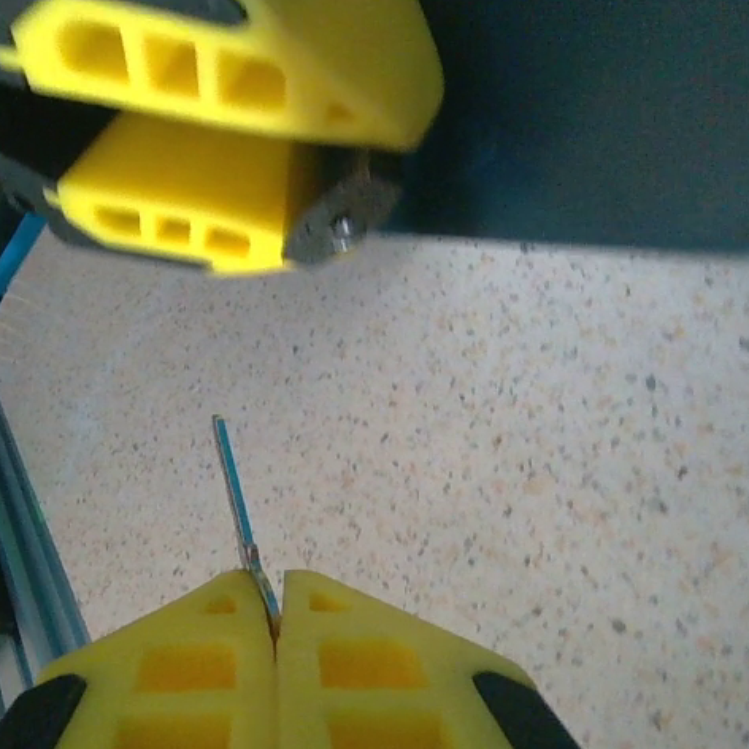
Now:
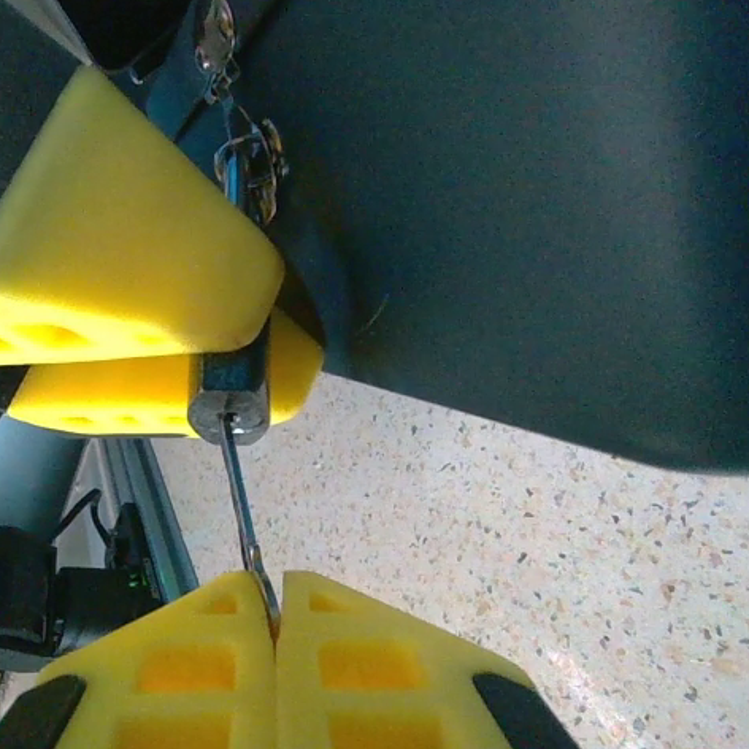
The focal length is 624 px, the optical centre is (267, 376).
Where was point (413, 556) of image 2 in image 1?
[285, 452]
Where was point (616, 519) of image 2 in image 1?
[462, 399]
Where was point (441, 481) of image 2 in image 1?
[318, 388]
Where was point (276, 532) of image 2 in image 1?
[143, 454]
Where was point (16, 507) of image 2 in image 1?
out of view
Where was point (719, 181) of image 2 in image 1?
out of view
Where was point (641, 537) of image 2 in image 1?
[480, 408]
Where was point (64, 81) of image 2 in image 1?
out of view
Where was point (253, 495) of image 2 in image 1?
[118, 425]
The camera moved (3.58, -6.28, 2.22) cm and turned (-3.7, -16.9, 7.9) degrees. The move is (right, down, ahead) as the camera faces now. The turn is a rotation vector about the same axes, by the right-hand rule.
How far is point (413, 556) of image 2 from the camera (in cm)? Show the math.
In image 1: (285, 452)
Lens distortion: small
Without the rotation = (285, 452) rotated by (3.7, 16.9, -7.9) degrees = (483, 398)
Shift in y = 398 - 556 = -158 px
Pixels from centre = 398 - 376 = 22 px
Depth = (focal length * move down - pixels from centre * move ahead) / shift = (624 * (-6.28) - 22 * 2.22) / (-158) = (-3918.72 - 48.84) / (-158) = -3967.56 / (-158) = 25.1 cm
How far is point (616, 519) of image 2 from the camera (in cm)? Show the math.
In image 1: (462, 399)
Lens distortion: small
Without the rotation = (462, 399) rotated by (3.7, 16.9, -7.9) degrees = (690, 314)
Shift in y = 314 - 519 = -205 px
Pixels from centre = 314 - 376 = -62 px
Depth = (focal length * move down - pixels from centre * move ahead) / shift = (624 * (-6.28) - (-62) * 2.22) / (-205) = (-3918.72 - (-137.64)) / (-205) = -3781.08 / (-205) = 18.4 cm
